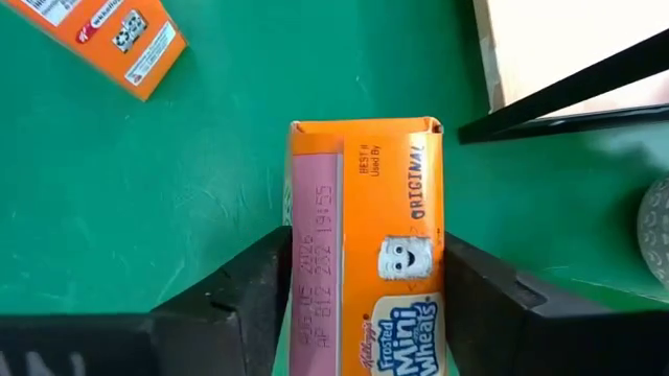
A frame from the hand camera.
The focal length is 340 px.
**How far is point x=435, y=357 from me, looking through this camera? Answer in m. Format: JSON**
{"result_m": 0.081}

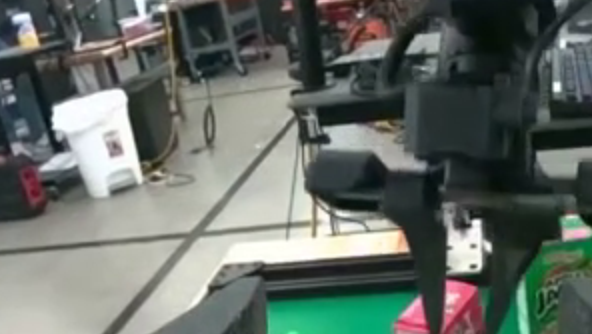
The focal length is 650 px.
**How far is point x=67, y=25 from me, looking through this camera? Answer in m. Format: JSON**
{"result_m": 4.752}

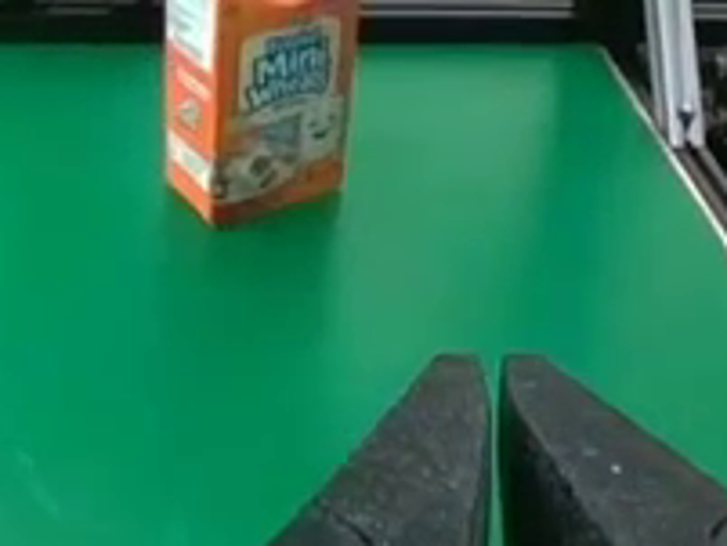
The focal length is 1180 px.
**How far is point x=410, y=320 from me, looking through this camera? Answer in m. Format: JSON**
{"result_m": 0.503}

